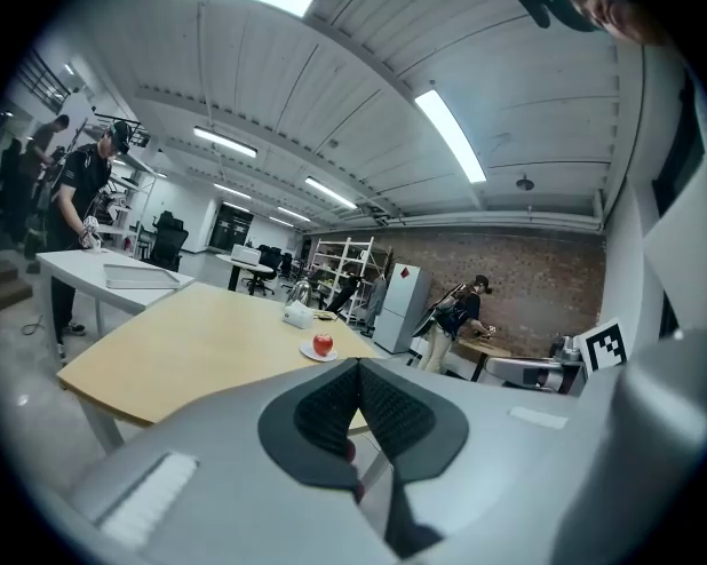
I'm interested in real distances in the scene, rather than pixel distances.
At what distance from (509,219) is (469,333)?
5.812 feet

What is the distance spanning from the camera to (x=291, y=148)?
7.367ft

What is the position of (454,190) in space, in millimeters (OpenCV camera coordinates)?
(1655, -1497, 2359)

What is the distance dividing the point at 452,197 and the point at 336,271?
316.2 cm

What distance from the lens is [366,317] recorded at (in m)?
3.32

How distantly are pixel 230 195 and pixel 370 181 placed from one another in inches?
177.28

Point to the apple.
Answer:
(324, 344)

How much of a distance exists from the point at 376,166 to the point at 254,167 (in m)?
3.07

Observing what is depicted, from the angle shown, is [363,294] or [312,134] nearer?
[312,134]

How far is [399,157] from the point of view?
2085 millimetres

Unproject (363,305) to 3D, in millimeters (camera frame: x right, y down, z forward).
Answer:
(222, 538, 3910)

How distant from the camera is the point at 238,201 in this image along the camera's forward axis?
4488 millimetres

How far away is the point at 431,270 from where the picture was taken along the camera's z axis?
10.135ft

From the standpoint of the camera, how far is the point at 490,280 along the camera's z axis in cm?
223.7

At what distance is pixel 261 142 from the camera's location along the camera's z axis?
2128mm

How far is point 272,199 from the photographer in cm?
488.3

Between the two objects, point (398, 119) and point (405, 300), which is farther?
point (405, 300)

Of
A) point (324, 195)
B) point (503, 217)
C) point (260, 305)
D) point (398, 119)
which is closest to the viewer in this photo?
point (260, 305)
